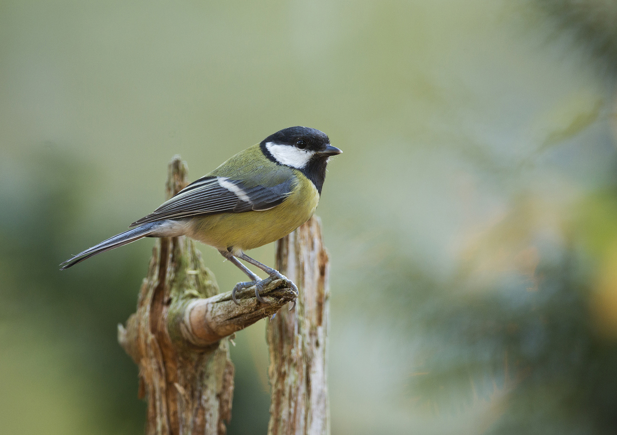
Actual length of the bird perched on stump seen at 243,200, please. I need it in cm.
12.9 centimetres
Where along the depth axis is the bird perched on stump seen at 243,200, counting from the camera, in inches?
10.3 inches
